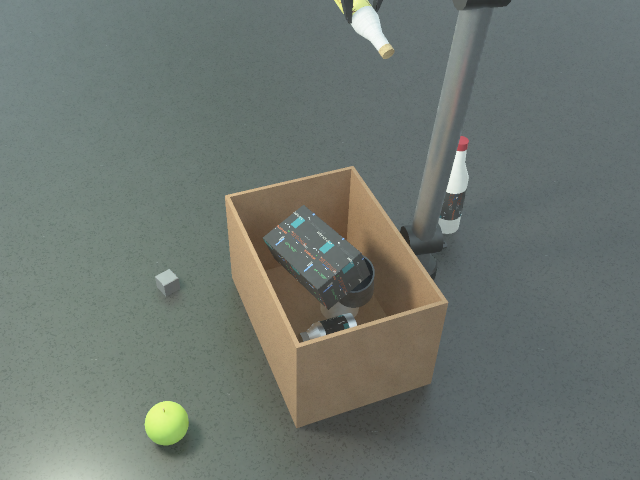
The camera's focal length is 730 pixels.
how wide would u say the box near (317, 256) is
0.4ft.
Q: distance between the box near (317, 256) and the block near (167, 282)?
1.2ft.
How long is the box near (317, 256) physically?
0.6ft.
